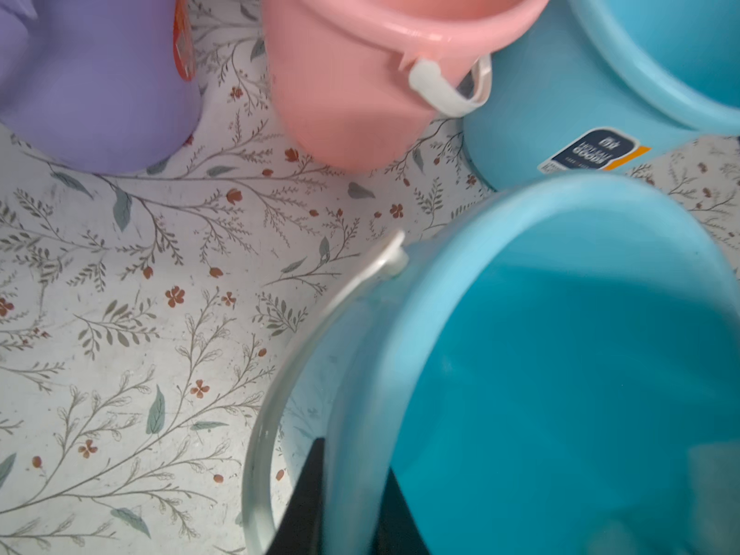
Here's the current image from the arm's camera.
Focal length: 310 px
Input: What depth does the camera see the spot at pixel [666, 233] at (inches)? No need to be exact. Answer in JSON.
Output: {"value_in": 4}
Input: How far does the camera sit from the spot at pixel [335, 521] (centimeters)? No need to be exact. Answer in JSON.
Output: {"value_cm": 6}
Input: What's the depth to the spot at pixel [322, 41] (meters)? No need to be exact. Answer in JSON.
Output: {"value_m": 0.18}
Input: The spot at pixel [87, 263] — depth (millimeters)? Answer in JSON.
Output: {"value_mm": 248}
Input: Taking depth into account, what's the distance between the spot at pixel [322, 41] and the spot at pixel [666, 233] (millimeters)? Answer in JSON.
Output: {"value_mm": 188}
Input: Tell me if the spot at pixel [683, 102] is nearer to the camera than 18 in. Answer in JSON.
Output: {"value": true}
